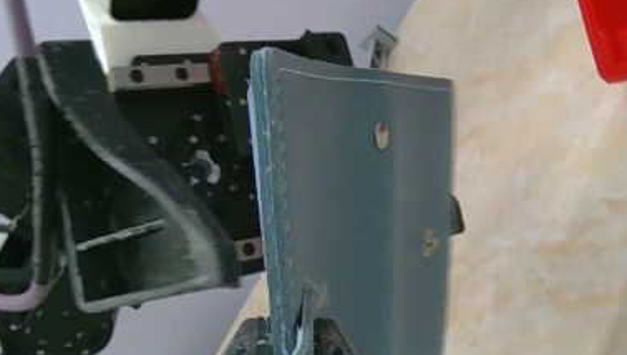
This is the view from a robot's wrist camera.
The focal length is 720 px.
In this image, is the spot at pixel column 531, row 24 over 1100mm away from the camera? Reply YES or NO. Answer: NO
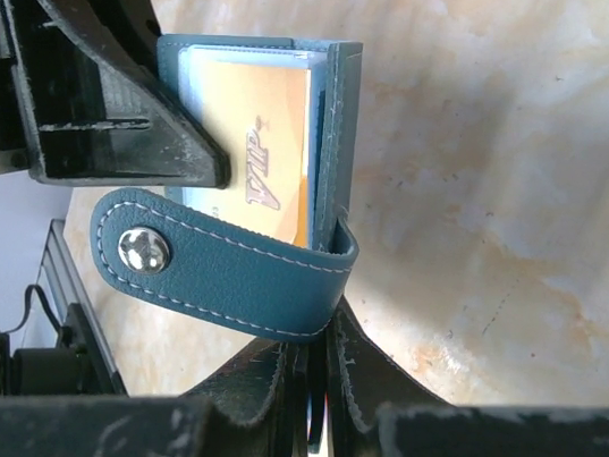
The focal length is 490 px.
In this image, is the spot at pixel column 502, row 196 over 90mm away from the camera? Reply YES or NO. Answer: YES
